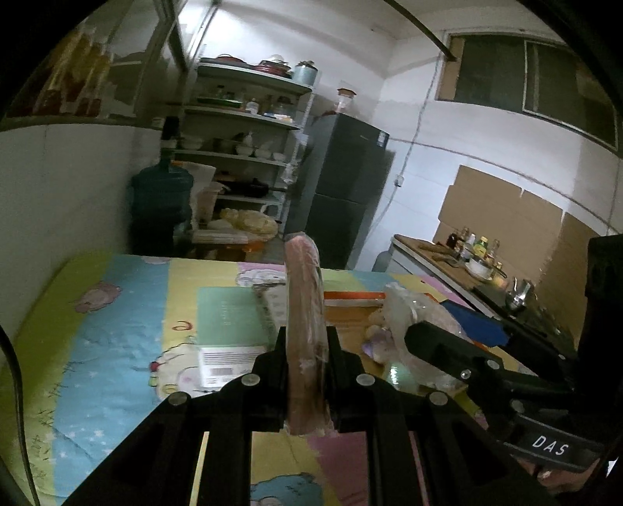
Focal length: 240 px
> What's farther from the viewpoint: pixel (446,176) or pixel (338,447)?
pixel (446,176)
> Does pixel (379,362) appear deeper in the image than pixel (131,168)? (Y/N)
N
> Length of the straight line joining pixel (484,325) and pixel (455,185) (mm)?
approximately 1785 mm
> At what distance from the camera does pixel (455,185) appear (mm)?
approximately 1466 mm
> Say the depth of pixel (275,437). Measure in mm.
approximately 182 mm
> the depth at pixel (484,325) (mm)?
approximately 133 mm
